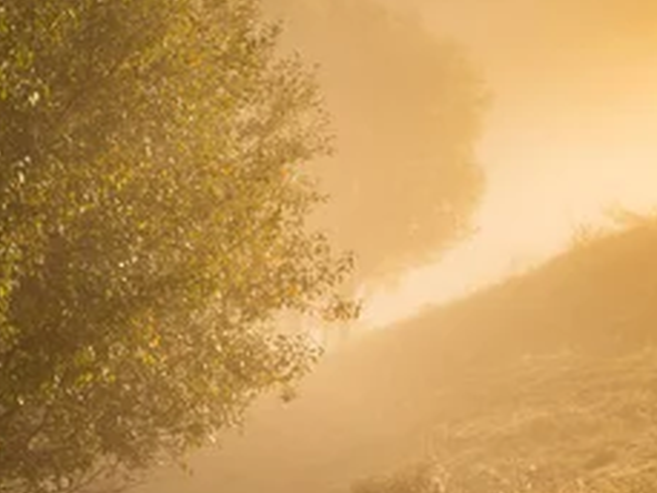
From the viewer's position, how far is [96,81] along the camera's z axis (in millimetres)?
16719

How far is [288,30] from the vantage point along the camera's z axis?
6582 centimetres

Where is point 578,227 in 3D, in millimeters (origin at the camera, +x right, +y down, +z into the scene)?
(13478, -993, 63172)

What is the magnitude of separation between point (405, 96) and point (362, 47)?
406 centimetres

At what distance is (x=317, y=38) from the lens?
6824cm

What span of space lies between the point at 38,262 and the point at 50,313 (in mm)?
1133

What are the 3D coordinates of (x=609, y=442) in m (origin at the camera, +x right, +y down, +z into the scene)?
(7.90, 5.65, 32.80)

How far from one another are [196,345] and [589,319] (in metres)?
36.4

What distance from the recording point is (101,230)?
15.8 metres

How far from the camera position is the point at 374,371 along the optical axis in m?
59.2

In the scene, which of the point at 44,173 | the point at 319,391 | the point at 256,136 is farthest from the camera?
the point at 319,391

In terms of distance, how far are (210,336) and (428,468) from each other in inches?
631

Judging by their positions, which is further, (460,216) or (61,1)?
(460,216)

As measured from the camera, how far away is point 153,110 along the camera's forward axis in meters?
17.8

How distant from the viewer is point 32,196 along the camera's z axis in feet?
46.0

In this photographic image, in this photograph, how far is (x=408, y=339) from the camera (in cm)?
6212

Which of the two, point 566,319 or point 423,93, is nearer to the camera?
point 566,319

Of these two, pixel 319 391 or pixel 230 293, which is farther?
pixel 319 391

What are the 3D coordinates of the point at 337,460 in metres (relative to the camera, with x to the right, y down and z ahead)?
(0.28, 8.83, 45.46)

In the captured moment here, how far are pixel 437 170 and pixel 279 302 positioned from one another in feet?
163

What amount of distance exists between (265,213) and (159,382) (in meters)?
4.49

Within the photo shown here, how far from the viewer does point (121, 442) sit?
19815 mm

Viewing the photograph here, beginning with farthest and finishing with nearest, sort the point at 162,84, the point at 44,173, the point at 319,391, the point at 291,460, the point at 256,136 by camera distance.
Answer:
the point at 319,391, the point at 291,460, the point at 256,136, the point at 162,84, the point at 44,173
